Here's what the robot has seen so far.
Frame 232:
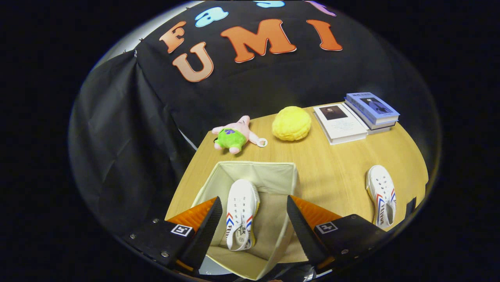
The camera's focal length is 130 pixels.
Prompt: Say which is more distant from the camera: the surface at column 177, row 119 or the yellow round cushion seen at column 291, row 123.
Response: The surface at column 177, row 119

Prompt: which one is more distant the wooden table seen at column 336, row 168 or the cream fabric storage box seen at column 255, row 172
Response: The wooden table

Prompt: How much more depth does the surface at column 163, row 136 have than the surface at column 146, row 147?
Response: 0.131 m

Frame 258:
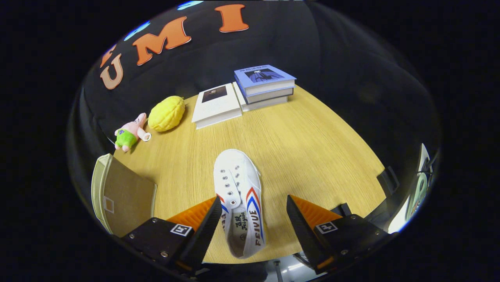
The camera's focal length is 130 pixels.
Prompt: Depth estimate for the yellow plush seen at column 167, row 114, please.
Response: 0.359 m

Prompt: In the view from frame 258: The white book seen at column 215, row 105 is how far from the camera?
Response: 0.405 m

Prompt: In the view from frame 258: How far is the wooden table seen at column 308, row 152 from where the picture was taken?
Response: 0.270 m

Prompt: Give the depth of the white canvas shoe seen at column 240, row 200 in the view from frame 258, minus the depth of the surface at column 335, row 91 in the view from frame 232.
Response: -0.393 m

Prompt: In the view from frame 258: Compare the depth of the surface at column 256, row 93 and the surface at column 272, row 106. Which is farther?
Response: The surface at column 272, row 106

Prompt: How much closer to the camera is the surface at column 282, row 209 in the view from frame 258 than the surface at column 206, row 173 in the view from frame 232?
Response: 0.321 m

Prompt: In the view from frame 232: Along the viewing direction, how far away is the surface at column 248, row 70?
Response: 0.600 m

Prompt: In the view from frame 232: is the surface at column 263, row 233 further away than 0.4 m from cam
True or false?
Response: False

